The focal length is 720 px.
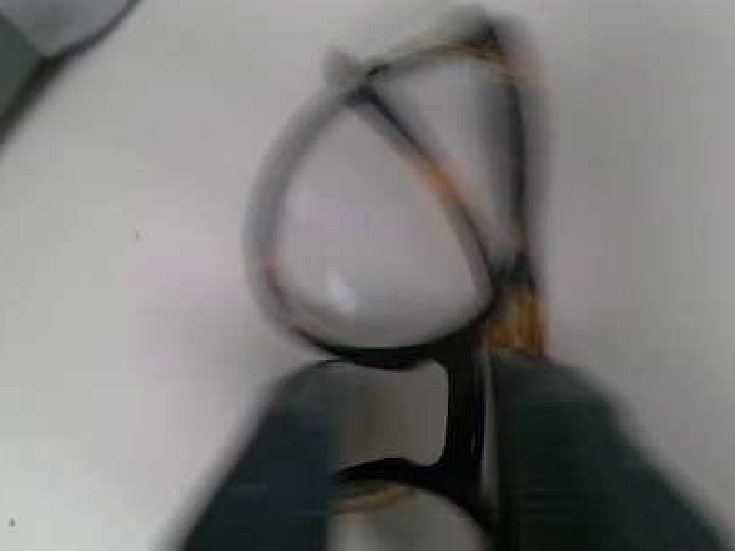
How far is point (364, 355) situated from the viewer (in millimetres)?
101

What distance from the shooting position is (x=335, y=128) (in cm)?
12.0

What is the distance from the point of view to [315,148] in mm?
120

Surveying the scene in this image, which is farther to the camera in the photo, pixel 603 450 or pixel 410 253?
pixel 410 253

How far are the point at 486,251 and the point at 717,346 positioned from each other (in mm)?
33

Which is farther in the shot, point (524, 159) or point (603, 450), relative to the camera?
point (524, 159)

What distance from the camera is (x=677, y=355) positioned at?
97mm

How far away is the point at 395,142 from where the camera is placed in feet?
0.377

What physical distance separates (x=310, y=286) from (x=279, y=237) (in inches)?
0.40

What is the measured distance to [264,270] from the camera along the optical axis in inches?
4.64

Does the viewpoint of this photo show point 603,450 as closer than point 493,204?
Yes

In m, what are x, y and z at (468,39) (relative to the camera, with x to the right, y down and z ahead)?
(0.016, -0.037, 0.116)

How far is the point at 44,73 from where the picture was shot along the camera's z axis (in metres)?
0.141

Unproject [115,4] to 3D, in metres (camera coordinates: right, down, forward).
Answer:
(-0.049, -0.052, 0.139)

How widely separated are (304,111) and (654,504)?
0.271 ft

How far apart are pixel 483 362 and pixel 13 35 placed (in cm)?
10.3

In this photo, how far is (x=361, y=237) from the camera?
11.5 cm
